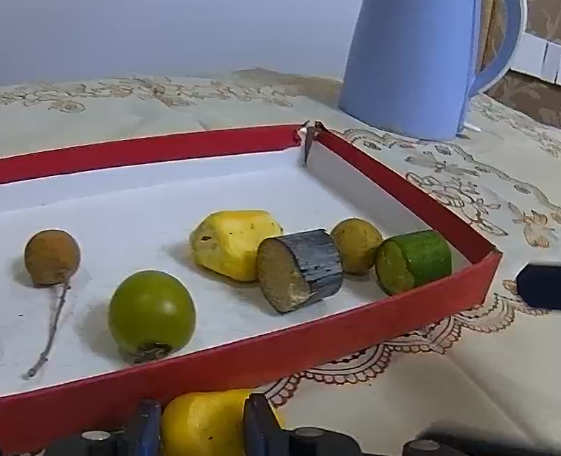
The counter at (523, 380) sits 23.9 cm from the camera.
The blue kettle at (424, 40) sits 54.5 cm from the camera.
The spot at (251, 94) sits 61.0 cm from the camera.
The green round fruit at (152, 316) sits 19.2 cm from the camera.
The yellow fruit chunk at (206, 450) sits 13.3 cm from the camera.
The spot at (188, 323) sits 20.0 cm from the camera.
